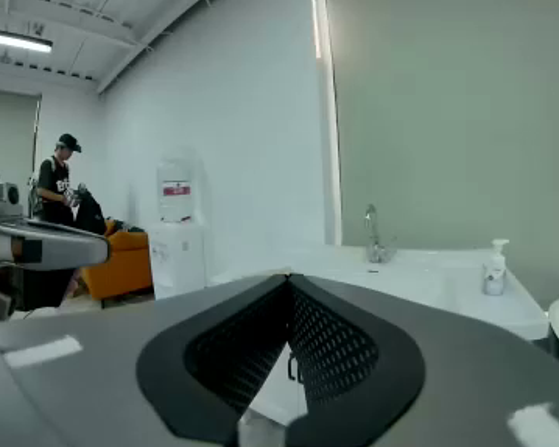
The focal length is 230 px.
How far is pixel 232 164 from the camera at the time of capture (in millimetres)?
1428

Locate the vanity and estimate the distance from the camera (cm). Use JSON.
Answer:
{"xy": [416, 281], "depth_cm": 83.2}

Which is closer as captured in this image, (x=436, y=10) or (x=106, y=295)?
(x=436, y=10)

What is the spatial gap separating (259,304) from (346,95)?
50.28 inches

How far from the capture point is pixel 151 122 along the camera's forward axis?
6.660ft

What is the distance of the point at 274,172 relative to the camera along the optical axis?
4.098 ft

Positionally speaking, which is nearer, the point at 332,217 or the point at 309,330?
the point at 309,330

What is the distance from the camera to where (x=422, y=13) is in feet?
2.461

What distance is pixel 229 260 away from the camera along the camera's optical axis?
1.579 metres

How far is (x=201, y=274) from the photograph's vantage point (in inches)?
67.94

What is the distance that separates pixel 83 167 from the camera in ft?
9.930

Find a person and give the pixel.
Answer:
[59,184]

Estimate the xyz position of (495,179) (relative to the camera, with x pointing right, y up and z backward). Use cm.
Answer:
(93.7, 13.6, -78.3)

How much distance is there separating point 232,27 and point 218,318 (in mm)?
1849

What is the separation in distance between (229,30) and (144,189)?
1.731 m

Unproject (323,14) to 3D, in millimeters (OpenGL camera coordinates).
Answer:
(249, 1209, -1017)

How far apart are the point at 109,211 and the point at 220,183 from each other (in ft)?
8.372

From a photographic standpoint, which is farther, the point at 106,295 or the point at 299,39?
the point at 106,295

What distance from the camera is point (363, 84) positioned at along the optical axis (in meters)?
1.026
